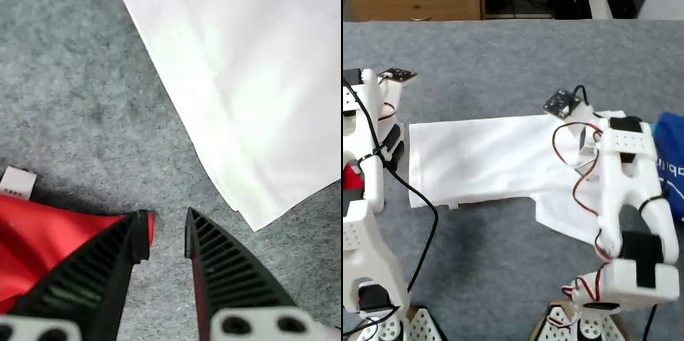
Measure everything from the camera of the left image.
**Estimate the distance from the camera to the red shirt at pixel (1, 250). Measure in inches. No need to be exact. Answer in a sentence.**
From the viewpoint of this photo, the red shirt at pixel (1, 250) is 6 inches away.

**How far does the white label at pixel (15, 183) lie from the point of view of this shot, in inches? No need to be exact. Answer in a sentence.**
The range from the camera to the white label at pixel (15, 183) is 6 inches.

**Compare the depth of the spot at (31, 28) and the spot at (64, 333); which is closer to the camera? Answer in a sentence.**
From the camera's viewpoint, the closer of the spot at (31, 28) and the spot at (64, 333) is the spot at (64, 333).

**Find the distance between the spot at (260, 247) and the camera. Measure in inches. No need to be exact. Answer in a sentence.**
From the look of it, the spot at (260, 247) is 9 inches from the camera.

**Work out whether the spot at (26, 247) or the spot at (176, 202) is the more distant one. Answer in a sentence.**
Of the pair the spot at (26, 247) and the spot at (176, 202), the one farther out is the spot at (176, 202).

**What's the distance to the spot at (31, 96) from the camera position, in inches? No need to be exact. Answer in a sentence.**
The range from the camera to the spot at (31, 96) is 6 inches.

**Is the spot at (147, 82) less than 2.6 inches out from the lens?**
no

